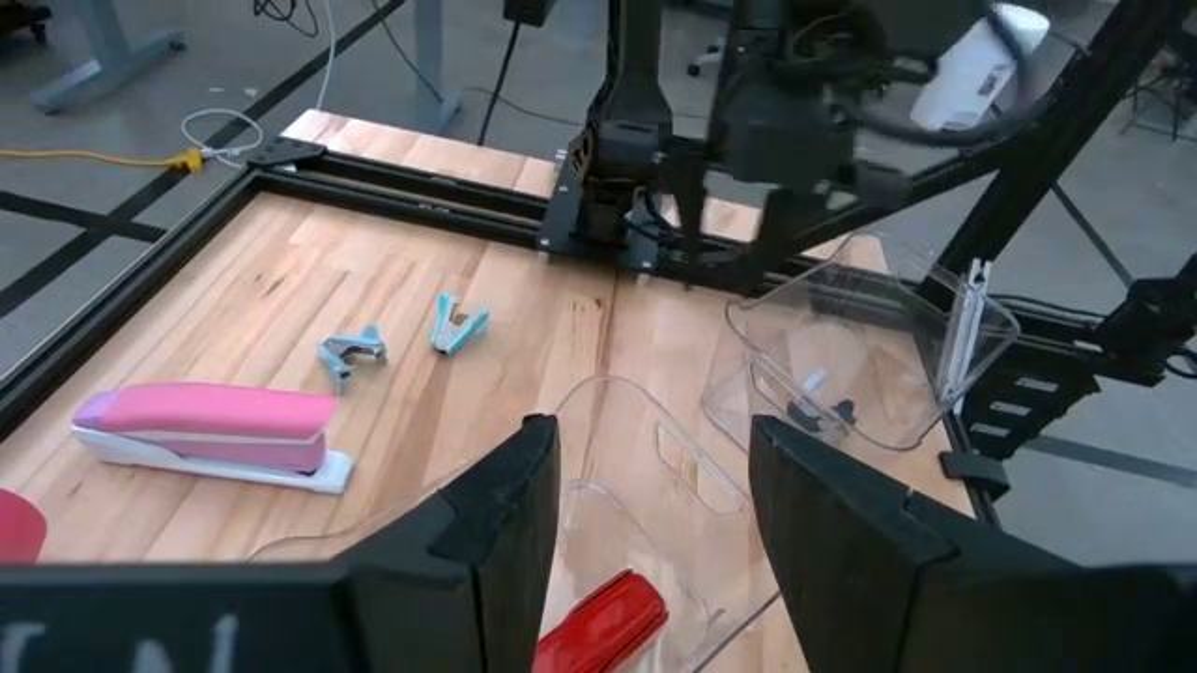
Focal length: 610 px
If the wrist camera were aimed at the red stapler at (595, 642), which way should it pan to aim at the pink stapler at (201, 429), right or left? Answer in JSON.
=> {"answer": "left"}
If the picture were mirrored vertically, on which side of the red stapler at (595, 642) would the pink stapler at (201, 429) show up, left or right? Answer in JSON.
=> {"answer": "left"}
